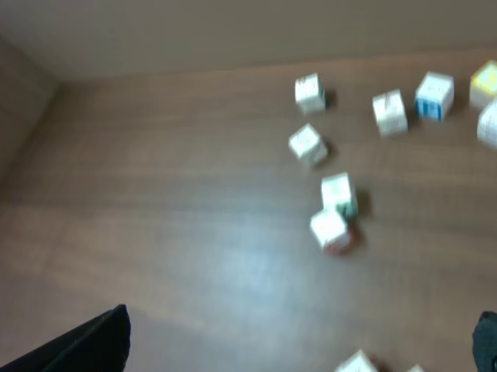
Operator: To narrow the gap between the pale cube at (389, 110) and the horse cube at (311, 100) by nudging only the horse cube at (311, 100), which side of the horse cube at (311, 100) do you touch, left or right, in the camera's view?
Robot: Left.
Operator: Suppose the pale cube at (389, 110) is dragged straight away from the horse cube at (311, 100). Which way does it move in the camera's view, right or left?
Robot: Right.
